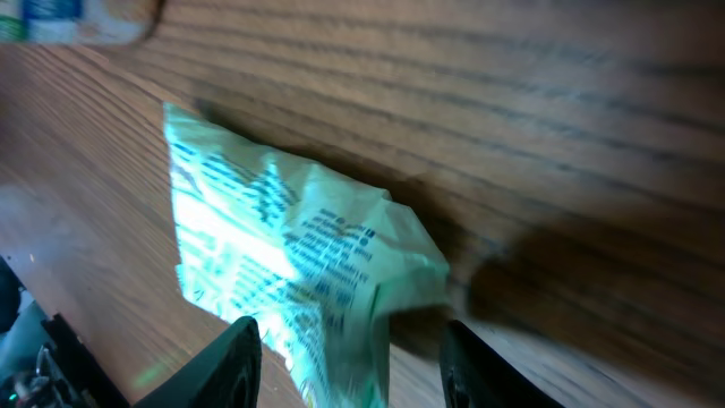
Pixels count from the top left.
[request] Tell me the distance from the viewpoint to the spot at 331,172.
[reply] 10.1 centimeters
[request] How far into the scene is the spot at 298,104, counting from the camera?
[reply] 11.2 centimeters
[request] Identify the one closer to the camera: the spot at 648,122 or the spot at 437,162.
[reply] the spot at 648,122
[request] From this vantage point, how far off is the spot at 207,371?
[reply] 6.4 centimeters
